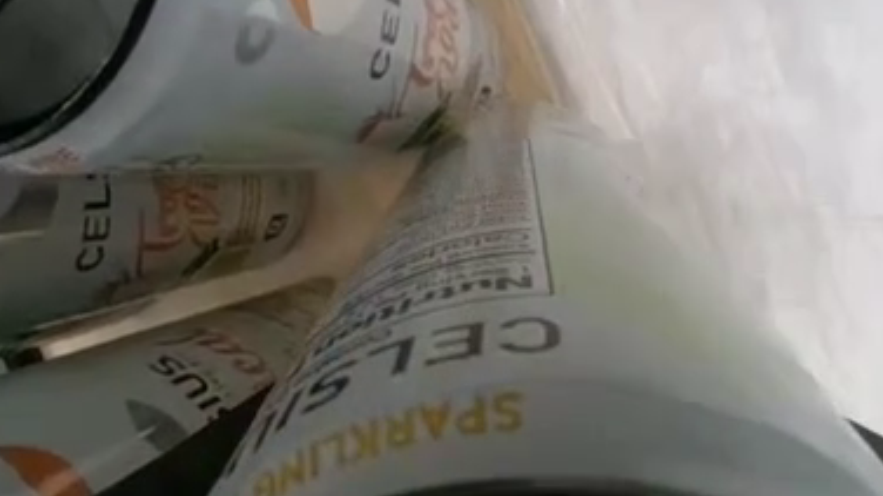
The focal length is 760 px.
Along the viewing direction, how far away is the white canned beverage @ column 536, row 379? I need it in millimeters. Answer in a sentence.
Answer: In camera coordinates, the white canned beverage @ column 536, row 379 has a depth of 60 mm.
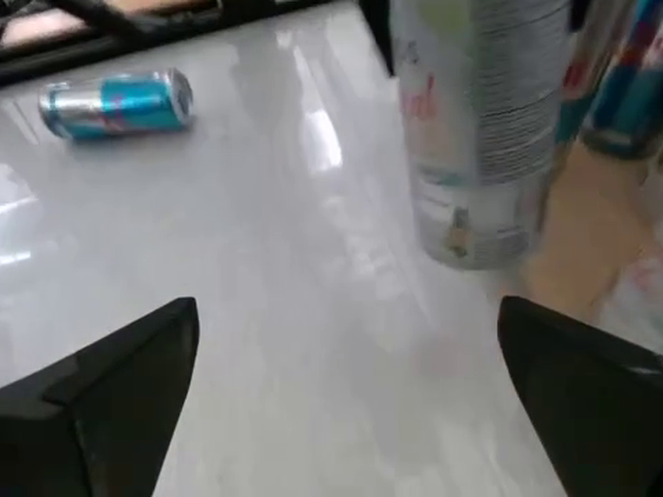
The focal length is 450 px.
Along the viewing direction, how far away is the held can @ column 474, row 138? I need it in millimeters. Answer in a sentence.
Answer: In camera coordinates, the held can @ column 474, row 138 has a depth of 152 mm.
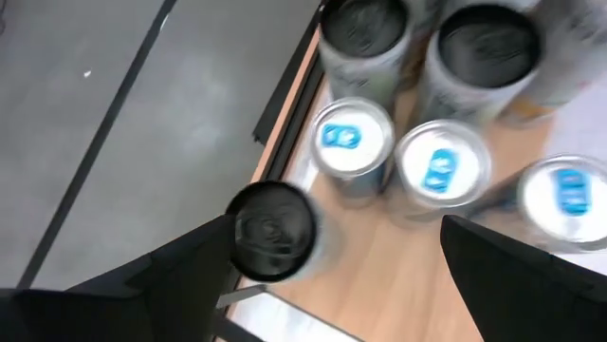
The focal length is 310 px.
Along the viewing direction, how far away is the dark-topped can @ column 273, row 231? I need it in millimeters. Answer in a sentence.
Answer: In camera coordinates, the dark-topped can @ column 273, row 231 has a depth of 163 mm.
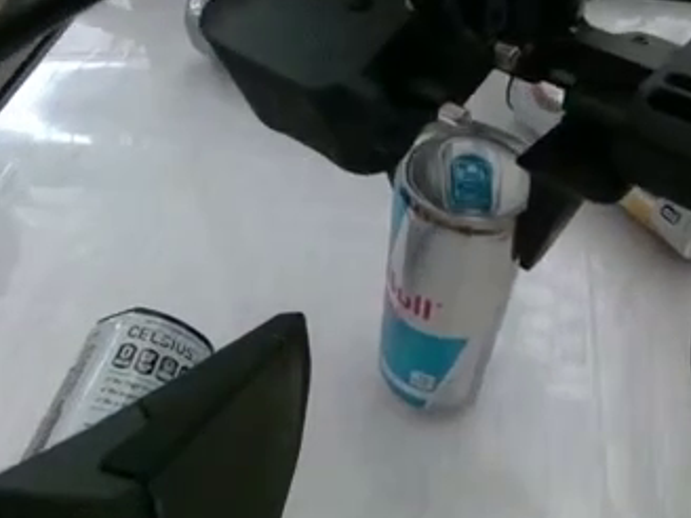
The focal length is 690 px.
Along the viewing direction, how far away is the blue can @ column 445, row 285? I need it in millimeters. Answer in a sentence.
Answer: In camera coordinates, the blue can @ column 445, row 285 has a depth of 250 mm.
